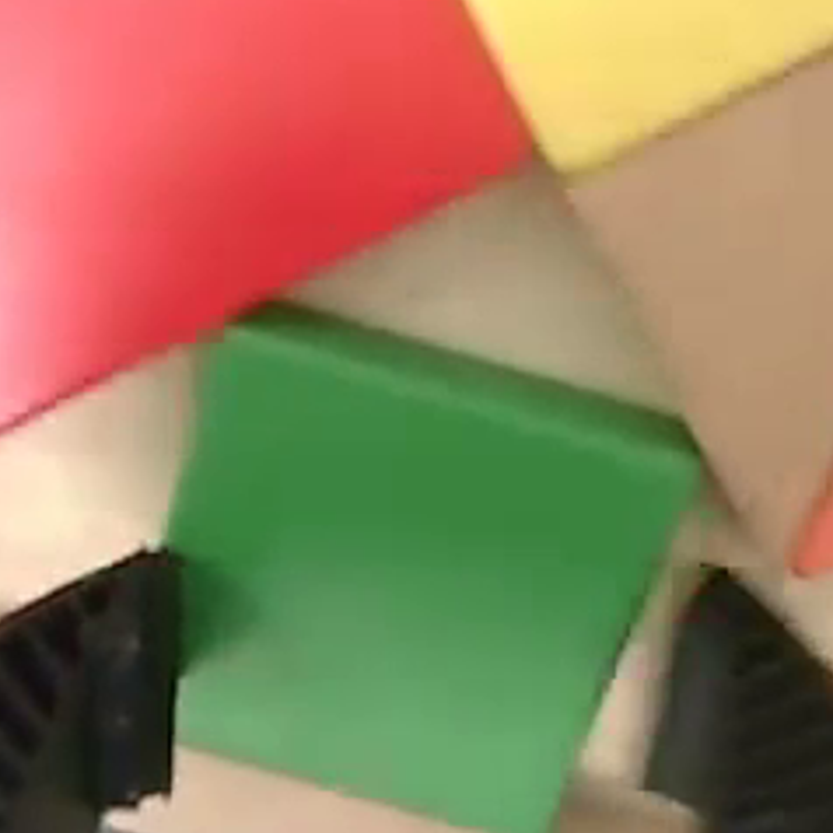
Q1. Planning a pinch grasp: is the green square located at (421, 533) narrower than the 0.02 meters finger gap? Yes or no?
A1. No.

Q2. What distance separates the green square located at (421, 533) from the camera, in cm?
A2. 13.4 centimeters.

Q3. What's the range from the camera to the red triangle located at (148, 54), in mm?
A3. 121 millimeters.

